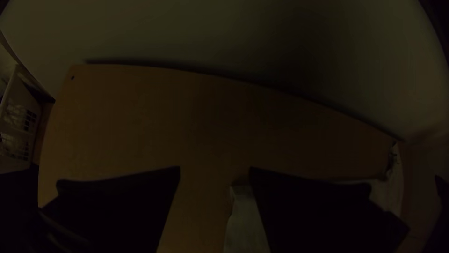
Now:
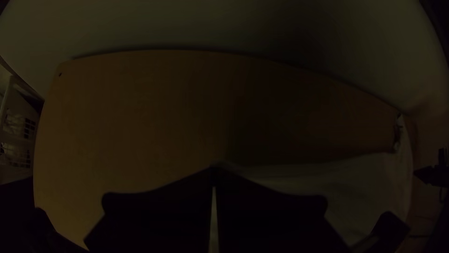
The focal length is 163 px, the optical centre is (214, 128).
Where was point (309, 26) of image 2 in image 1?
[324, 64]
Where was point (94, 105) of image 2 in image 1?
[111, 119]
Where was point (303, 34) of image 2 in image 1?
[316, 70]
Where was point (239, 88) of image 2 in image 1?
[255, 119]
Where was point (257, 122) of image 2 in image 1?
[268, 152]
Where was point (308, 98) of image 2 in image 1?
[313, 130]
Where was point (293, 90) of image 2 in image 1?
[301, 122]
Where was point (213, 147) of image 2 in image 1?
[228, 173]
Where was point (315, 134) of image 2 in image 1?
[316, 164]
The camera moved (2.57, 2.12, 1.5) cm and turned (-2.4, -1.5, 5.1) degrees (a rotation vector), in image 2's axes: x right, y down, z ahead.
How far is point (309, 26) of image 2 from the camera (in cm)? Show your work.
Same point in image 1: (324, 64)
Lens distortion: too large to triangulate
Depth by eye ≈ 15.3 cm
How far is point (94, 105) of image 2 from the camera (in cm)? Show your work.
Same point in image 1: (111, 119)
Lens distortion: too large to triangulate
Depth by eye ≈ 15.8 cm
